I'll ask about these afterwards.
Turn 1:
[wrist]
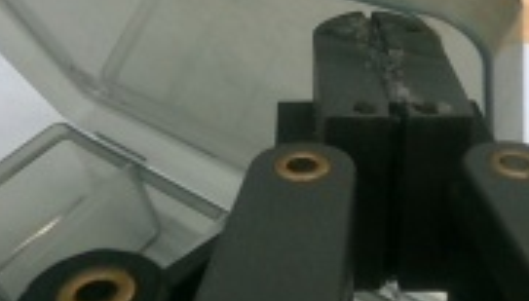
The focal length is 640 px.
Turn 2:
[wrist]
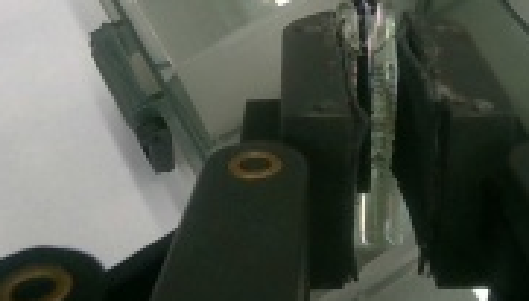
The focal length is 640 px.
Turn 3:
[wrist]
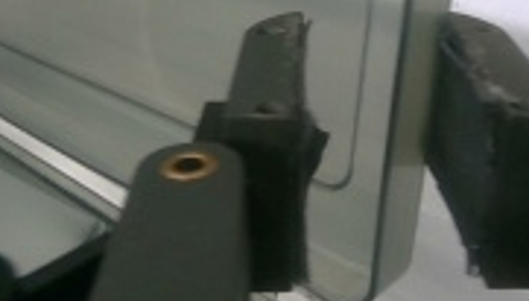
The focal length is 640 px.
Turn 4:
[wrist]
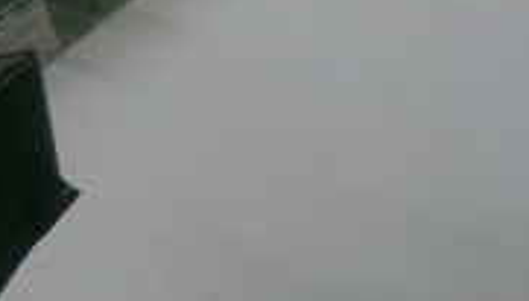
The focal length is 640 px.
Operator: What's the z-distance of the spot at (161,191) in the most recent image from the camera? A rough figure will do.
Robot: about 19 centimeters
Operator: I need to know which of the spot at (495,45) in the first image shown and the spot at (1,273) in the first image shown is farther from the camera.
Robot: the spot at (1,273) in the first image shown
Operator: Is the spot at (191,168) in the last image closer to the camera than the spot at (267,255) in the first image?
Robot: no
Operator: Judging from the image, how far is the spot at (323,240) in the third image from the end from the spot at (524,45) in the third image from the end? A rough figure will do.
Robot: about 6 centimeters
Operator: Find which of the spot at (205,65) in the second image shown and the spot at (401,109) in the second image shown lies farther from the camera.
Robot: the spot at (205,65) in the second image shown
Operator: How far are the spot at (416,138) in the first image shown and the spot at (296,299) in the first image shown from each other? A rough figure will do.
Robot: about 3 centimeters
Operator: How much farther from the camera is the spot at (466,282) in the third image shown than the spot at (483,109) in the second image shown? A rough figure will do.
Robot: 6 centimeters
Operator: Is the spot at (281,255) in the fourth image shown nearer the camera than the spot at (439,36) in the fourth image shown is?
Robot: yes
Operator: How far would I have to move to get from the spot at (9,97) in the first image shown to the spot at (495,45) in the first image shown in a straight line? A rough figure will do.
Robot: about 33 centimeters
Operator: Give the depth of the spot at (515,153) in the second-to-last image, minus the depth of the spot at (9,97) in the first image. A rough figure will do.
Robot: -29 centimeters
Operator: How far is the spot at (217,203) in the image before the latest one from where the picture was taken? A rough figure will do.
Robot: about 7 centimeters
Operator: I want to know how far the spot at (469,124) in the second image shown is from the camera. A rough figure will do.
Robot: about 8 centimeters
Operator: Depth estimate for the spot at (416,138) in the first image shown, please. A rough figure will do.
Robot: about 8 centimeters
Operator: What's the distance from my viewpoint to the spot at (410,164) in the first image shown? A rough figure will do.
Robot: about 8 centimeters
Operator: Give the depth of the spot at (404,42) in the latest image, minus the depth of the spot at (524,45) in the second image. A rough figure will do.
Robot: 12 centimeters
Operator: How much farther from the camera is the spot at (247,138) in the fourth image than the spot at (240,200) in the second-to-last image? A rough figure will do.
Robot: 14 centimeters
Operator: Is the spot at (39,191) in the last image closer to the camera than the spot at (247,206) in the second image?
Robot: no
